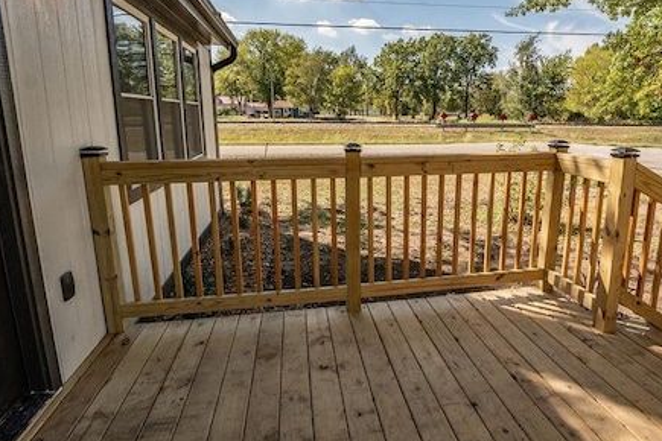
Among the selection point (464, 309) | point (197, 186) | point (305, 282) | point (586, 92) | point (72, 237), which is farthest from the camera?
point (586, 92)

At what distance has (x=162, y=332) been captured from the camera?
268 cm

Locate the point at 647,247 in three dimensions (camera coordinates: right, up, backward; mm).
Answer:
(1944, -161, -2312)

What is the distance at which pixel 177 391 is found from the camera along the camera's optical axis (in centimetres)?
211

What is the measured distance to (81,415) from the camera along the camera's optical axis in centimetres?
197

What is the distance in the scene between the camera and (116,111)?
2.82 m

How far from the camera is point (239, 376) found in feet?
7.21

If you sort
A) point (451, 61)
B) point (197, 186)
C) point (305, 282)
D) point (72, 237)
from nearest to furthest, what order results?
point (72, 237)
point (305, 282)
point (197, 186)
point (451, 61)

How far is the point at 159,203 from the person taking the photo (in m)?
3.70

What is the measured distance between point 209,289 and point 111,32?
84.0 inches

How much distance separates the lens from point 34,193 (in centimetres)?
193

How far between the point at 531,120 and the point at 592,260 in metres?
26.1

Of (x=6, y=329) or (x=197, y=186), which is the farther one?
(x=197, y=186)

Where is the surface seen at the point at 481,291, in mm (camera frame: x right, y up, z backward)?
(1248, -570, -3253)

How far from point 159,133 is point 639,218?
646cm

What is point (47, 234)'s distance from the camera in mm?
2043

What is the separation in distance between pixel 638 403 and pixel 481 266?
2.46 meters

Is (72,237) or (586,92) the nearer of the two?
(72,237)

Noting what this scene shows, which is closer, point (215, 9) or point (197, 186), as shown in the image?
point (215, 9)

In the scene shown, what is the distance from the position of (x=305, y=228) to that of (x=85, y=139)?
11.2 feet

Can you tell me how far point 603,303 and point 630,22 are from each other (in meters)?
5.39

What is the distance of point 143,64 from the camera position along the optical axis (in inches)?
133

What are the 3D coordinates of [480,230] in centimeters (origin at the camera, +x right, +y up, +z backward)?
(205, -12, -535)
